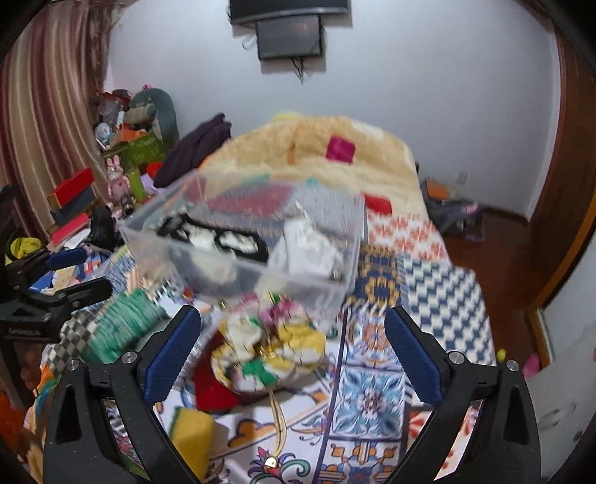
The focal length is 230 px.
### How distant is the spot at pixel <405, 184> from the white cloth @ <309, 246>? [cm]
52.2 centimeters.

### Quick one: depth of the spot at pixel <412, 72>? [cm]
95.8 centimeters.

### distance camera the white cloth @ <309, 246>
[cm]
24.6 centimeters.

